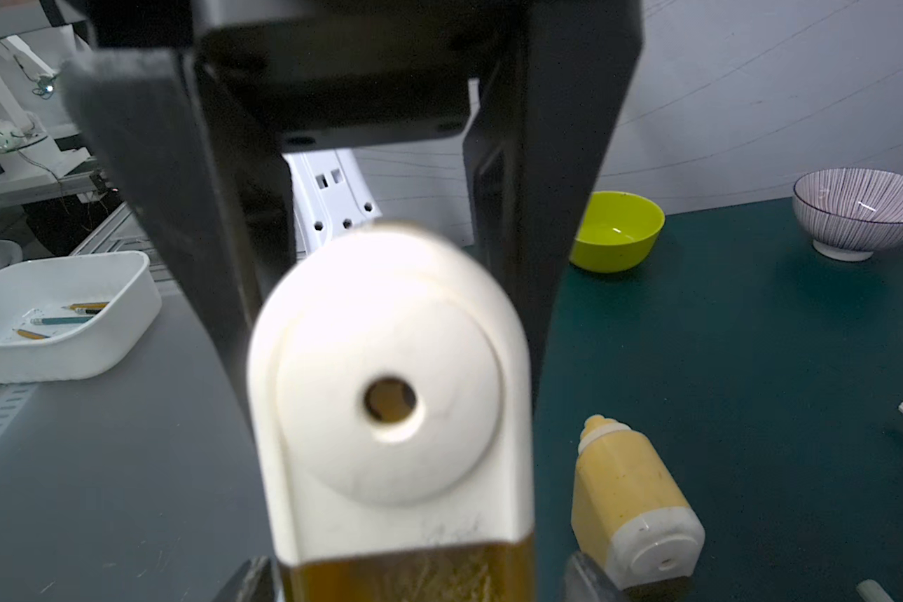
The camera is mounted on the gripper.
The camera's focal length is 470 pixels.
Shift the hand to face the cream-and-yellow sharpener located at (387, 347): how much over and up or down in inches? Left: 0.2 in; up: 2.1 in
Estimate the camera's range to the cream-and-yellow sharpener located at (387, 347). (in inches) 2.7 in
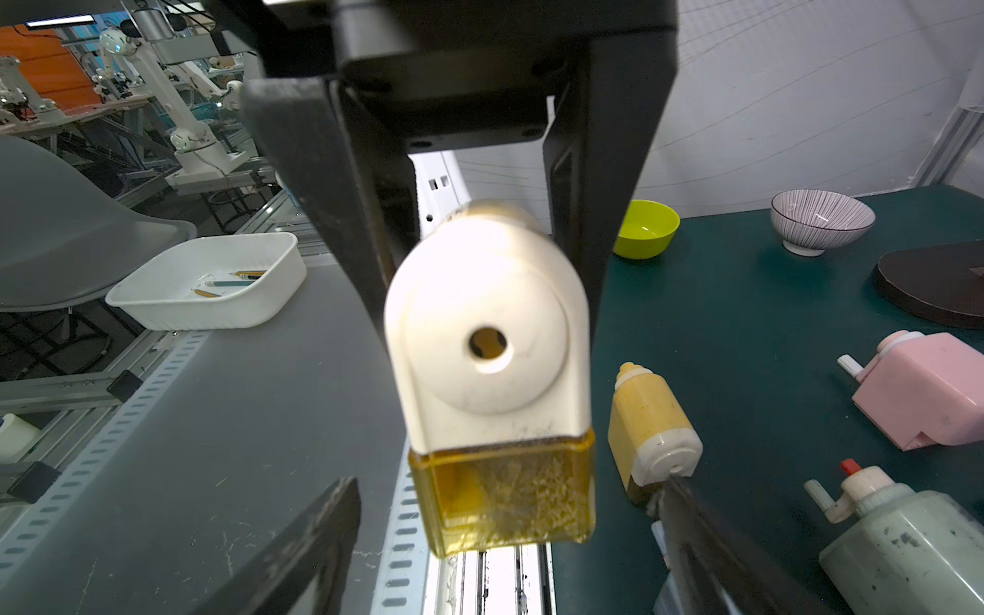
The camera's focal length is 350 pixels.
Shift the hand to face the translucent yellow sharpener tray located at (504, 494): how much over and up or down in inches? Left: 0.0 in; up: 0.3 in
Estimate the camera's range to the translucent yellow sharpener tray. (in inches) 3.4 in
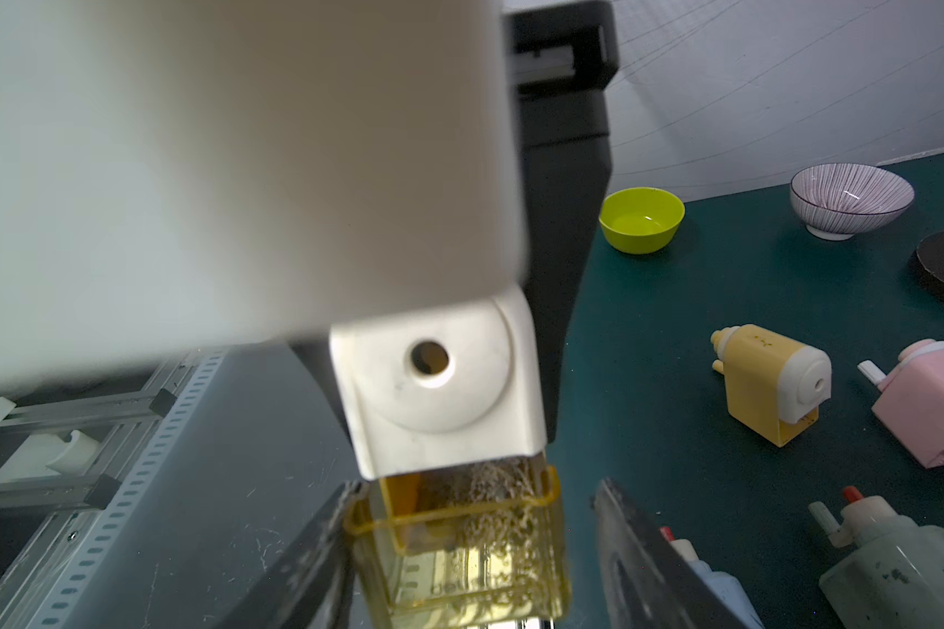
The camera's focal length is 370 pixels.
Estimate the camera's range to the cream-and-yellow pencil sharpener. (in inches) 11.6 in
